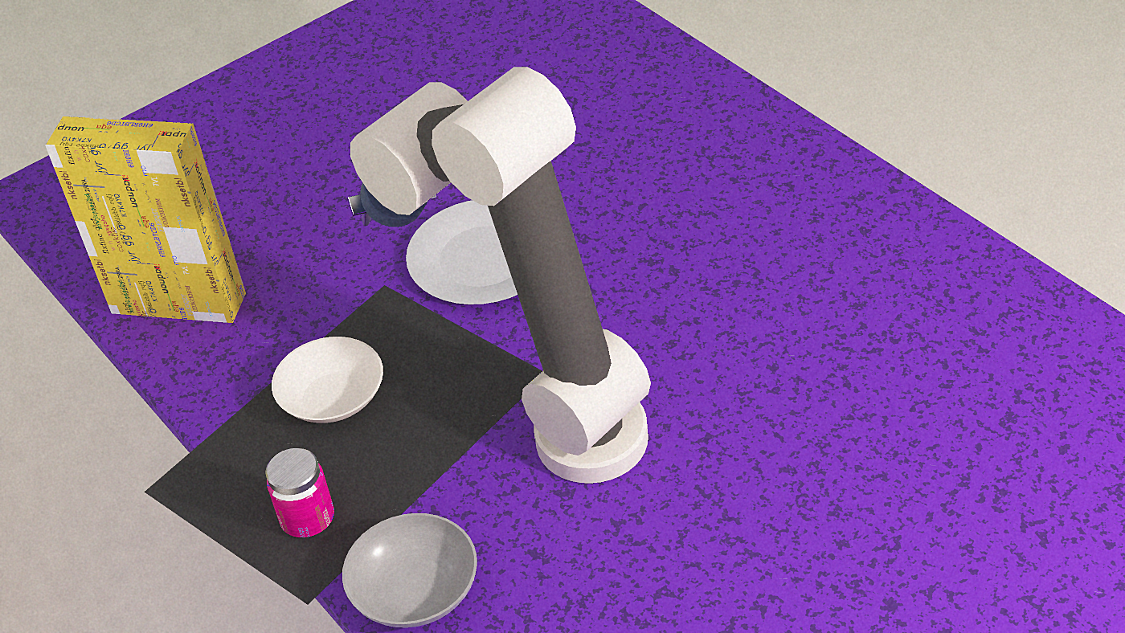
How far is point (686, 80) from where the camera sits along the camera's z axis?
2.536 metres

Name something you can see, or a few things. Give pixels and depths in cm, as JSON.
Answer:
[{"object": "box", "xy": [148, 217], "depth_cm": 214.8}, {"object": "bowl", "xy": [410, 569], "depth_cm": 195.5}]

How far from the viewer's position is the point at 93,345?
3508 mm

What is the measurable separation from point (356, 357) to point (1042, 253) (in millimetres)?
1774

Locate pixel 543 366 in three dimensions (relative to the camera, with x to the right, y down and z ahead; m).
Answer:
(-0.021, 0.057, 1.962)

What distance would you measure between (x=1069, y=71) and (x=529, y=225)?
2372 mm

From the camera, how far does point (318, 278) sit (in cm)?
231.1

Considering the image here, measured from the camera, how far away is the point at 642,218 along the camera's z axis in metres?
2.337

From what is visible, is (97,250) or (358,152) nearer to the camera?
(358,152)

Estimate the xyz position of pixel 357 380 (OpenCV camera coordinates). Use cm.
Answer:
(-25.7, 8.0, 216.6)

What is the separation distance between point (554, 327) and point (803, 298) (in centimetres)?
44.0

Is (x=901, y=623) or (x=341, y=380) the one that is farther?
(x=341, y=380)

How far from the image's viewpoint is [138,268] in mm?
2222

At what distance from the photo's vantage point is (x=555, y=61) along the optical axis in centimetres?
259.7

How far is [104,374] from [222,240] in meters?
1.344

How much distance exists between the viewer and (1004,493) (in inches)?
77.17

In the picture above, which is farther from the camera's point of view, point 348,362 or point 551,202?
point 348,362

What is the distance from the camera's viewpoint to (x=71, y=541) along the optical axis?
315.6 centimetres
